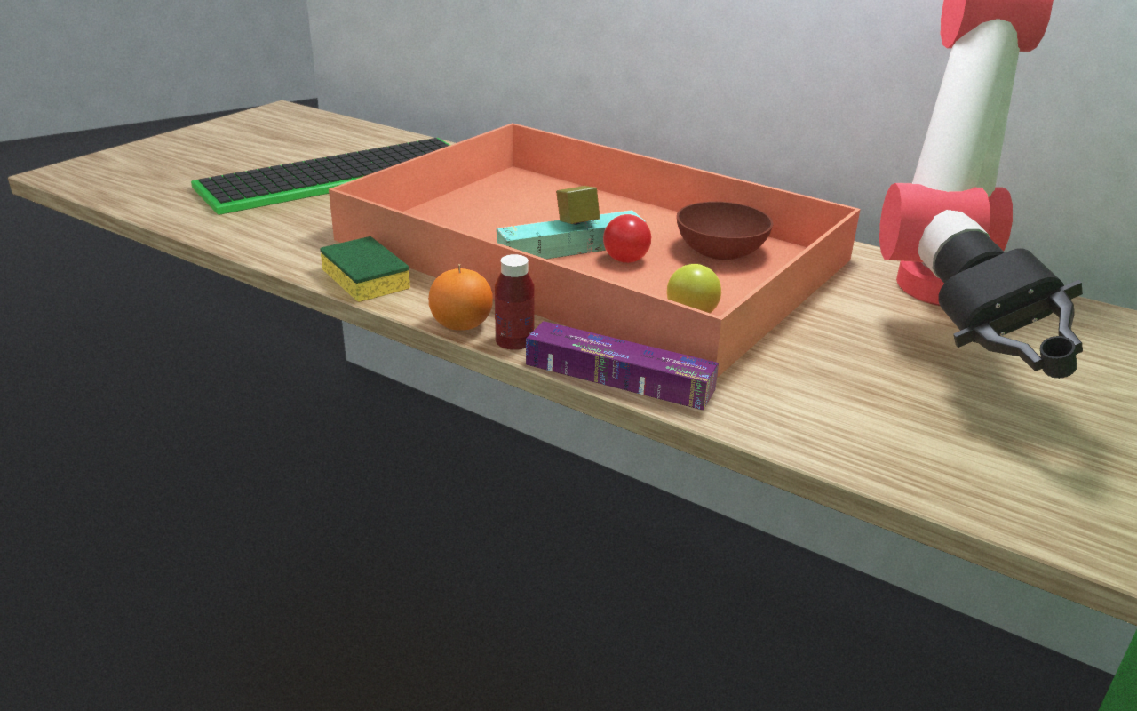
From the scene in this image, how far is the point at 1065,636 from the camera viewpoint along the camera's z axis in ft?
5.11

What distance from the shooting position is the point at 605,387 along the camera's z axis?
1.00 meters

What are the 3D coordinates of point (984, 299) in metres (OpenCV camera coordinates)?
(0.416, -0.056, 0.937)

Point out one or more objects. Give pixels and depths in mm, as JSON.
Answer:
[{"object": "sponge", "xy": [365, 268], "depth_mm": 1164}, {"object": "box", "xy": [623, 364], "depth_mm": 983}]

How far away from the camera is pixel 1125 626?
1.49 metres

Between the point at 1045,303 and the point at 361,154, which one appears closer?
the point at 1045,303

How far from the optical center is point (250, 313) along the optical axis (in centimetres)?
252.7

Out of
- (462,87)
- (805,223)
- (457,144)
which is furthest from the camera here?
(462,87)

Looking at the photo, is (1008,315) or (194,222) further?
(194,222)

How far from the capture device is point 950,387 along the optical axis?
1.02 m

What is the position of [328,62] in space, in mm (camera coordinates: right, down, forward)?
(-497, -605, 1939)

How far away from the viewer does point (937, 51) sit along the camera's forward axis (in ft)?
4.24

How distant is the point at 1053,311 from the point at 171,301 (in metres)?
2.27

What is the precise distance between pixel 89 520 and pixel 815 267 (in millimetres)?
1439

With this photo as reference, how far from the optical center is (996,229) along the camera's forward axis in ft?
3.74

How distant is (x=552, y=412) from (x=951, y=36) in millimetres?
1134

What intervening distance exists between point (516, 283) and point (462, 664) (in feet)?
2.53

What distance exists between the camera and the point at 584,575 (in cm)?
170.4
